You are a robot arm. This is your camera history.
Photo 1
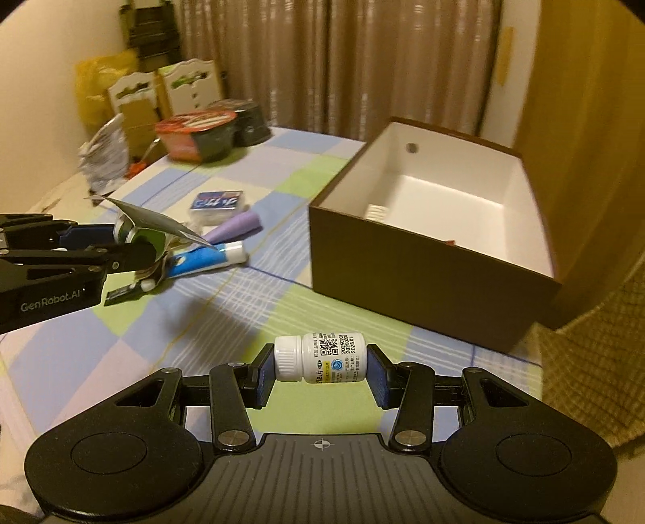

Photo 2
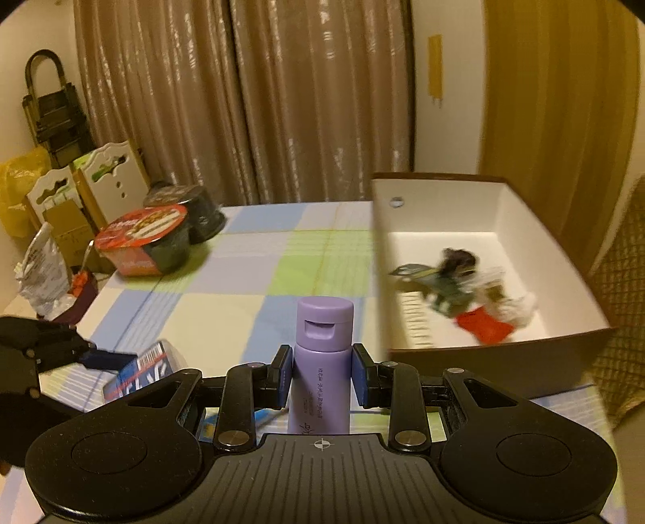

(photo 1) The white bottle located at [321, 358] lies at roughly 131 millimeters from the camera.
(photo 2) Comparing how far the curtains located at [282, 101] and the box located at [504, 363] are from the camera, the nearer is the box.
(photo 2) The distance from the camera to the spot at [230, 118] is 1275 millimeters.
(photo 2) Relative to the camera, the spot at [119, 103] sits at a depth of 1240 millimeters.
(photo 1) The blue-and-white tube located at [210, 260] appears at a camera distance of 361 millimeters.
